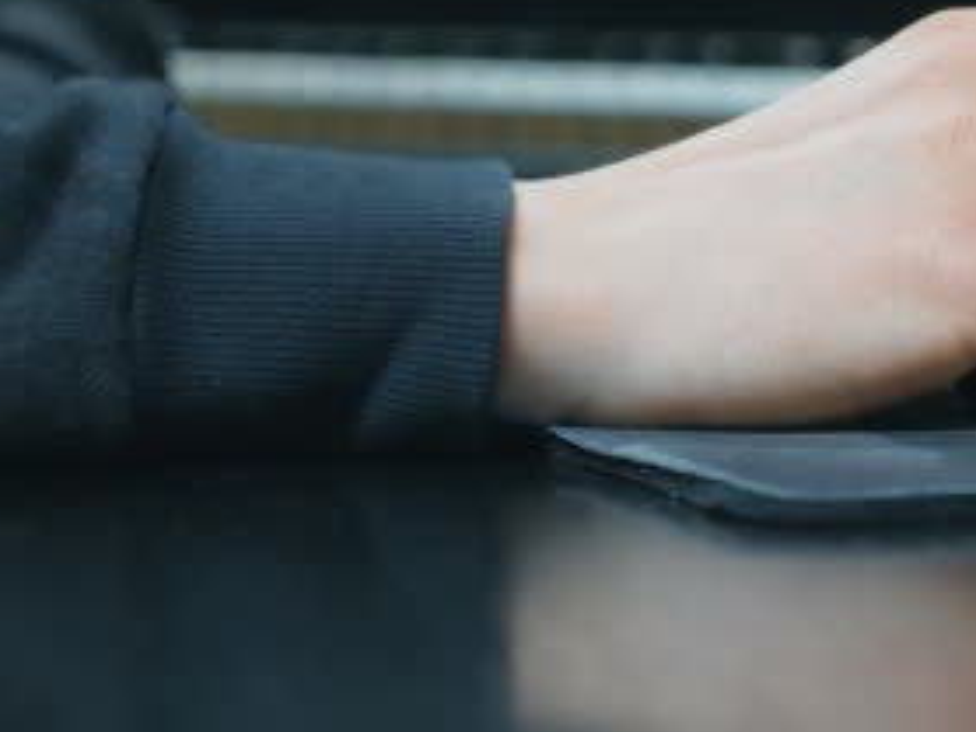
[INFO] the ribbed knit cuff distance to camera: 74 centimeters.
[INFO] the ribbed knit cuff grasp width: 7 centimeters.
